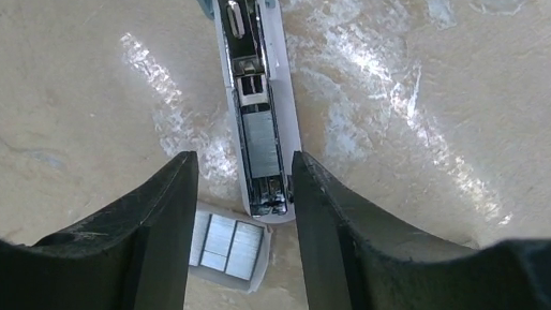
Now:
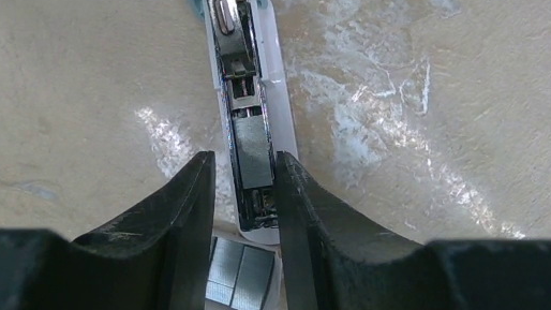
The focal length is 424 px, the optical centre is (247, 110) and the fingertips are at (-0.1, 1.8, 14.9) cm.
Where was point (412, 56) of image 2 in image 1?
[405, 63]
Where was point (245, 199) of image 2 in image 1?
[254, 187]
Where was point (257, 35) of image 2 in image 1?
[266, 37]
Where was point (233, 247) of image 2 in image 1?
[227, 222]
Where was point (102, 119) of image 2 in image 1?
[108, 96]
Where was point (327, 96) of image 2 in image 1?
[323, 93]
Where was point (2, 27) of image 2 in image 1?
out of view
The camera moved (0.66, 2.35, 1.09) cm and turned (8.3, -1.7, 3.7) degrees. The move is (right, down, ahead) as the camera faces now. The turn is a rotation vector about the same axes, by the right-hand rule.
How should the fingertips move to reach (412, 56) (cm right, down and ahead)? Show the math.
Match in image 1: (405, 63)
Lens distortion: small
Corrected for the turn = (405, 63) rotated by (-8.3, 1.7, -3.7) degrees = (417, 114)
Disparity in y = 114 - 56 = 58 px
Pixels from centre = 114 - 110 = 4 px
Depth = (focal length * move down - pixels from centre * move ahead) / disparity = (424 * 2.35 - 4 * 1.09) / 58 = (996.4 - 4.36) / 58 = 992.04 / 58 = 17.1 cm
Right of the camera = (x - centre x) * depth / focal length = (412 - 247) * 17.1 / 424 = 6.7 cm
Down from the camera = (y - centre y) * depth / focal length = (56 - 110) * 17.1 / 424 = -2.2 cm
Offset = (right, down, depth) - fingertips = (6.7, -2.2, 17.1) - (-0.1, 1.8, 14.9) = (6.8, -4.0, 2.2) cm
Between the fingers? no
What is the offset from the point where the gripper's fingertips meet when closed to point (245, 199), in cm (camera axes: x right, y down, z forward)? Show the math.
Match in image 1: (254, 187)
Lens distortion: small
Corrected for the turn = (254, 187) rotated by (-8.3, 1.7, -3.7) degrees = (274, 252)
Disparity in y = 252 - 199 = 53 px
Pixels from centre = 252 - 110 = 142 px
Depth = (focal length * move down - pixels from centre * move ahead) / disparity = (424 * 2.35 - 142 * 1.09) / 53 = (996.4 - 154.78) / 53 = 841.62 / 53 = 15.9 cm
Right of the camera = (x - centre x) * depth / focal length = (245 - 247) * 15.9 / 424 = -0.1 cm
Down from the camera = (y - centre y) * depth / focal length = (199 - 110) * 15.9 / 424 = 3.3 cm
Offset = (right, down, depth) - fingertips = (-0.1, 3.3, 15.9) - (-0.1, 1.8, 14.9) = (0.0, 1.5, 1.0) cm
Between the fingers? maybe
